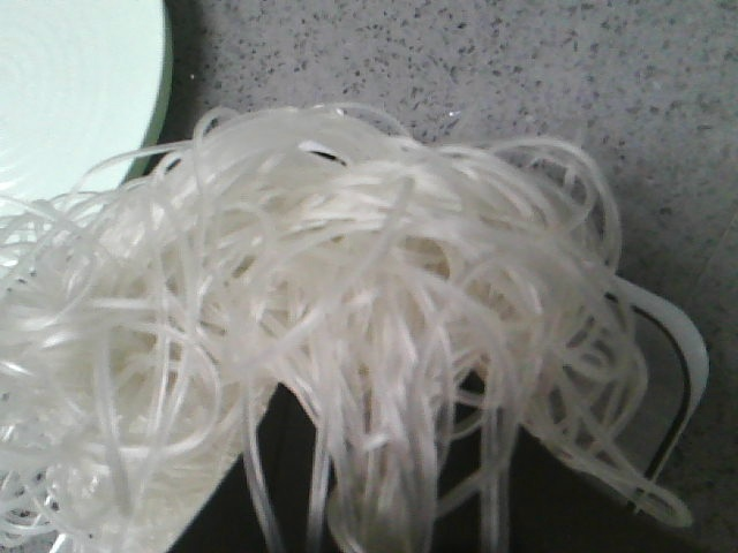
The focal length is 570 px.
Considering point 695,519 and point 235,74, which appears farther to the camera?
point 235,74

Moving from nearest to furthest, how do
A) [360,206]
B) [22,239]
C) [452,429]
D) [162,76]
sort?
[452,429], [360,206], [22,239], [162,76]

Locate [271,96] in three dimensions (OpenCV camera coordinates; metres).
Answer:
(-0.035, -0.063, 0.214)

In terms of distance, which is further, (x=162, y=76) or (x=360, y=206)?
(x=162, y=76)

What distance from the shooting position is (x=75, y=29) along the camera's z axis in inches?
9.18

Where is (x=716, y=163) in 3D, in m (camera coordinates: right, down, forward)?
(0.111, -0.032, 0.182)

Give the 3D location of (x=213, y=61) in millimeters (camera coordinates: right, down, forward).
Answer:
(-58, -78, 221)

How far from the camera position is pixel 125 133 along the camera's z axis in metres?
0.22

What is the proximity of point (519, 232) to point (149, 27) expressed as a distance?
0.17 metres

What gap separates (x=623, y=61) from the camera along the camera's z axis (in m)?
0.19

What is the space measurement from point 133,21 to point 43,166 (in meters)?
0.07

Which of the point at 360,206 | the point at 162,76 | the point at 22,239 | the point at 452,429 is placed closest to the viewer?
the point at 452,429

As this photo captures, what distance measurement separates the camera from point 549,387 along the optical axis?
12.7 centimetres

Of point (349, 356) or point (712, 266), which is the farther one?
point (712, 266)

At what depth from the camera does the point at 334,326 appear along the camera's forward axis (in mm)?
102

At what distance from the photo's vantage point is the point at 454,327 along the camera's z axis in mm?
104

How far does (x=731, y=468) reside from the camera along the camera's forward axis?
0.17 meters

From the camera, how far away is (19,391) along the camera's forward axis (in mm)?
126

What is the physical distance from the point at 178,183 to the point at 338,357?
62mm

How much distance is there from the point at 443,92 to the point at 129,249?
0.12 m

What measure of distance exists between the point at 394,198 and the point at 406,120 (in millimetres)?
91

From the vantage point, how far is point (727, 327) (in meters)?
0.17

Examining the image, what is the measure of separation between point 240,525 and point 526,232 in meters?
0.09
